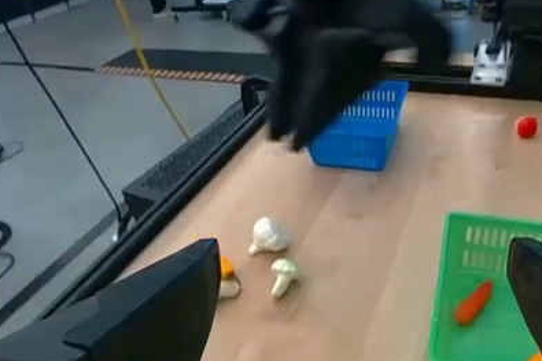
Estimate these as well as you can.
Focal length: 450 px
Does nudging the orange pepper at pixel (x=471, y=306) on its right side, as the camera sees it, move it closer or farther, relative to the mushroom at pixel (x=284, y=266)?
Closer.
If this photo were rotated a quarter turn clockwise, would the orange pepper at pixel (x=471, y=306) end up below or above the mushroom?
Below.
